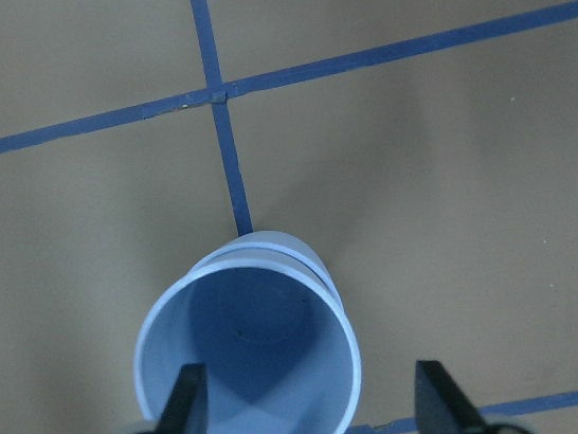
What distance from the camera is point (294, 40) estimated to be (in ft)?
0.988

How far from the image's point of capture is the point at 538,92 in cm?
29.6

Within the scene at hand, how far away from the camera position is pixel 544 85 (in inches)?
11.63

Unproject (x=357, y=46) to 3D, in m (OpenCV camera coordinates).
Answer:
(0.041, -0.104, 0.299)

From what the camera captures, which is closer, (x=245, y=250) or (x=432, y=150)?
(x=245, y=250)

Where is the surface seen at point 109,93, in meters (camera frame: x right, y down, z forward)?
(-0.115, -0.079, 0.312)

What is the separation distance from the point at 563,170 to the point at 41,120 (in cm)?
33.0

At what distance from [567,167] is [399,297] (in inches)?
5.04

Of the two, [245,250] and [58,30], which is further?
[58,30]

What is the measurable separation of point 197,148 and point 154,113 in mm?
36

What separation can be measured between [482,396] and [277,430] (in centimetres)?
17.3

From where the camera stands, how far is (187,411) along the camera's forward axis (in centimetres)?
12.4

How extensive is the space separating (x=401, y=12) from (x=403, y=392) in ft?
0.784

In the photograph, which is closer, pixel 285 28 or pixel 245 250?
pixel 245 250

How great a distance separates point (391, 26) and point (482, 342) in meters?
0.204

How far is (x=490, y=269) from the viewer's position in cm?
31.1

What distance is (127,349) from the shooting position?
33.3cm

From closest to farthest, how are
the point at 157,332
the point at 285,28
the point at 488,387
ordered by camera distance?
the point at 157,332
the point at 285,28
the point at 488,387

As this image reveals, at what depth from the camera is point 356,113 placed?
0.998 ft

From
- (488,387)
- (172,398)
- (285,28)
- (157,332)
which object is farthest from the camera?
(488,387)

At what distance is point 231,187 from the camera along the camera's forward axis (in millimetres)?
315

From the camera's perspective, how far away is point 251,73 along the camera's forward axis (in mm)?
305

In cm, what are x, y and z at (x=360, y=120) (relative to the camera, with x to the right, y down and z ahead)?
(4.4, -6.0, 30.5)
